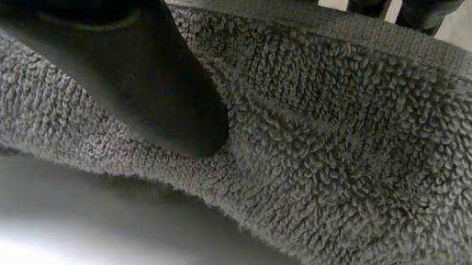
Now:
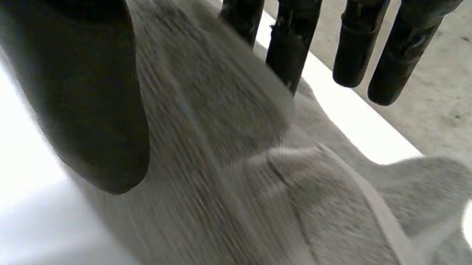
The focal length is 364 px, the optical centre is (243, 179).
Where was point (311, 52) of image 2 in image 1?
hidden
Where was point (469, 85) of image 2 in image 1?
out of view
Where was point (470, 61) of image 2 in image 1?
out of view
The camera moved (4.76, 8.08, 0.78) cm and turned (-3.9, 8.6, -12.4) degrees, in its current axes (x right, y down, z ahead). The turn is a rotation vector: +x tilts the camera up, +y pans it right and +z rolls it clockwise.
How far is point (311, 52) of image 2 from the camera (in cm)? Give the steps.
Match in image 1: hidden, so can't triangulate
Estimated depth ≈ 69.5 cm
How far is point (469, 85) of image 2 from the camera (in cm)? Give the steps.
Match in image 1: out of view, so can't triangulate
Estimated depth ≈ 55.7 cm
